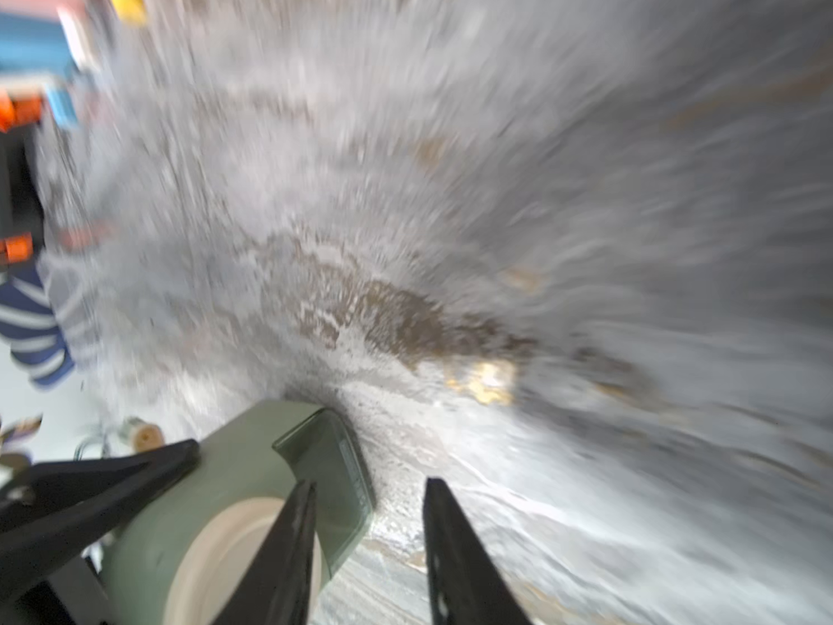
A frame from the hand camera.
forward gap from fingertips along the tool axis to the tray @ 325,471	41 mm
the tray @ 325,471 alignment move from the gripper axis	left by 20 mm / down by 40 mm
